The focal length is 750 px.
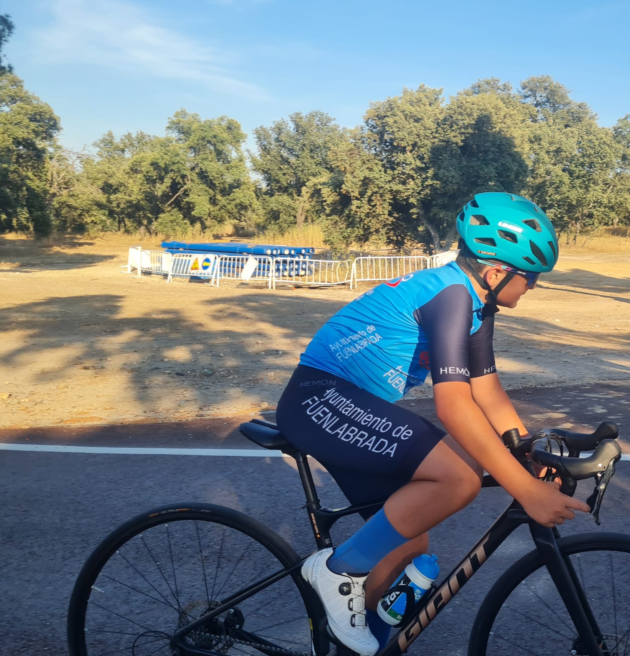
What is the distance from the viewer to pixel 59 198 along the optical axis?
4571 cm

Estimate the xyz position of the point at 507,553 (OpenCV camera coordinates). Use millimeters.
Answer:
(1049, 1229, 4056)

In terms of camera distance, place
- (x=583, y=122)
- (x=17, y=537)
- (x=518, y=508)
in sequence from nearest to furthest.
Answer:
(x=518, y=508) < (x=17, y=537) < (x=583, y=122)

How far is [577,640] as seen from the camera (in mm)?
2269

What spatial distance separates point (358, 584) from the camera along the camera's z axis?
2.37 metres

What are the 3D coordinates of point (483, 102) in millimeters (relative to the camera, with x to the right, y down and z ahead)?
(6490, -8678, 28955)

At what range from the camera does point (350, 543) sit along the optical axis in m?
2.39

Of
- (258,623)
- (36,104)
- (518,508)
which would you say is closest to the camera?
(518,508)

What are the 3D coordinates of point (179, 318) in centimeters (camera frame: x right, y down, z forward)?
(-265, -19, 1482)

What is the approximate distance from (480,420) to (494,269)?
0.51 m

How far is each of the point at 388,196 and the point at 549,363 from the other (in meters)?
18.9

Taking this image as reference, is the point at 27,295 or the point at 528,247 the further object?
the point at 27,295

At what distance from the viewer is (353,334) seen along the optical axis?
2550 mm

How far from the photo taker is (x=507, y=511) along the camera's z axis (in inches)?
89.6

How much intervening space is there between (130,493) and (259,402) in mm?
3065

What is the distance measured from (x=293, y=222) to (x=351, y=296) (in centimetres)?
3504

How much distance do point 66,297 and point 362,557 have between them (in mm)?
17020

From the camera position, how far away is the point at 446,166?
27.5 meters

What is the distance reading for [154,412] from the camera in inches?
301

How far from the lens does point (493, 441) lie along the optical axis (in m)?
2.21

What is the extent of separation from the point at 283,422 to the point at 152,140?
177 feet

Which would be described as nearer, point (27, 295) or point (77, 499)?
point (77, 499)

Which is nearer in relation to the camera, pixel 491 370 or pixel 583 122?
pixel 491 370
